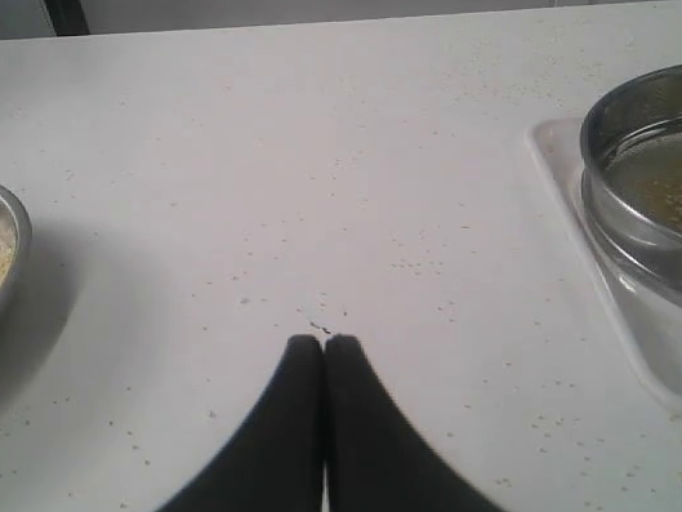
closest between the spot at (310,230) and the spot at (579,83): The spot at (310,230)
the spot at (432,192) distance to camera: 17.1 inches
the spot at (507,484) depth: 10.9 inches
viewer distance to the spot at (203,40): 26.3 inches
viewer distance to the spot at (500,294): 14.2 inches
depth reading for the spot at (93,285): 15.0 inches
